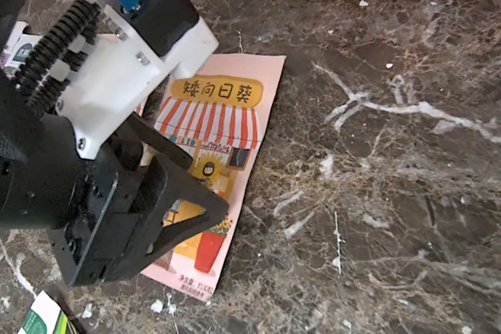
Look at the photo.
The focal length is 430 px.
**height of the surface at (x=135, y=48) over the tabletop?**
about 4.9 inches

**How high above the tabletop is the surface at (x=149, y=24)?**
about 5.1 inches

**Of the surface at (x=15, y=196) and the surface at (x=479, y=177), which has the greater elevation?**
the surface at (x=15, y=196)

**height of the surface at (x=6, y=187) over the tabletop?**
about 5.5 inches

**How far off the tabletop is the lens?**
about 10.2 inches

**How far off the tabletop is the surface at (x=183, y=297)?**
about 0.0 inches

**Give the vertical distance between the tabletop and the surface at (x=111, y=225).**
about 4.0 inches

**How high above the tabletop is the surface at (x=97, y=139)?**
about 4.7 inches

